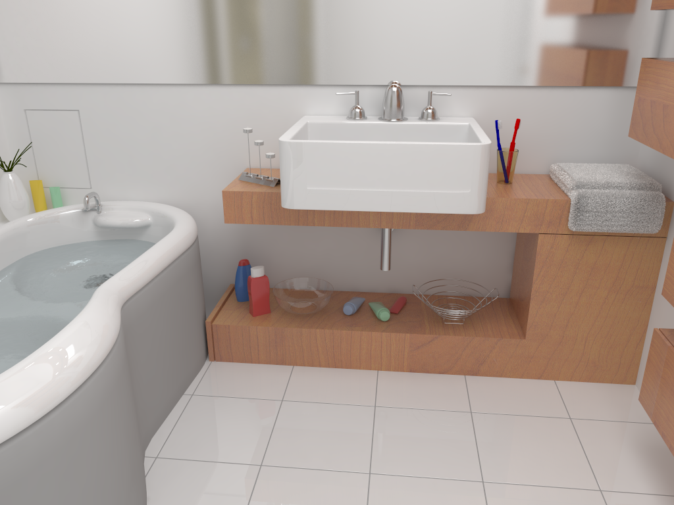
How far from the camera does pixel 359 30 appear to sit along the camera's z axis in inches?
85.0

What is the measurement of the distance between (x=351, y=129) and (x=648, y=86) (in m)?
0.98

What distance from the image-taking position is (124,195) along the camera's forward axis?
8.24ft

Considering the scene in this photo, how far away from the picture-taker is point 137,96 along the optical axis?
2.35 meters

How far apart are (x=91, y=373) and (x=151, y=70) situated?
1.47 m

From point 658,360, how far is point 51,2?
244 cm

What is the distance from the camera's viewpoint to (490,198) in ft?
6.50

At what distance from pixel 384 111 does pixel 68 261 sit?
1.30 meters

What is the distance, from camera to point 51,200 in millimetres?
2556

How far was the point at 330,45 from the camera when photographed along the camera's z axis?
219cm

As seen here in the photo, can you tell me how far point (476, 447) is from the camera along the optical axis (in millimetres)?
1859

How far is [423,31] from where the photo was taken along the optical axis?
214 centimetres

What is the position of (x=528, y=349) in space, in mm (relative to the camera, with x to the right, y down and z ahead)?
(711, 361, 2170)

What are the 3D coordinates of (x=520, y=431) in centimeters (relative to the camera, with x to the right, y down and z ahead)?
(61, 59, 193)

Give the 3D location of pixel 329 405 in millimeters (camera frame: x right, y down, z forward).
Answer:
(-27, 542, 2067)

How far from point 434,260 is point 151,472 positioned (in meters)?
1.35

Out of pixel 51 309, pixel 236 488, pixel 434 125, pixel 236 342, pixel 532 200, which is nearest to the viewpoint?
pixel 236 488

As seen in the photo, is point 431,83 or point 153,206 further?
point 153,206

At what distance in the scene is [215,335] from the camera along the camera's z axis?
2.30 meters

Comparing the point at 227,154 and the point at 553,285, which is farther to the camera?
the point at 227,154

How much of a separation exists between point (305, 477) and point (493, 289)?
105cm

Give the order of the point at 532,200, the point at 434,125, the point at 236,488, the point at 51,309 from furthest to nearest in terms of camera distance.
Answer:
1. the point at 434,125
2. the point at 532,200
3. the point at 51,309
4. the point at 236,488

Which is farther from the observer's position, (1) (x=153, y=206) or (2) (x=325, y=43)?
(1) (x=153, y=206)
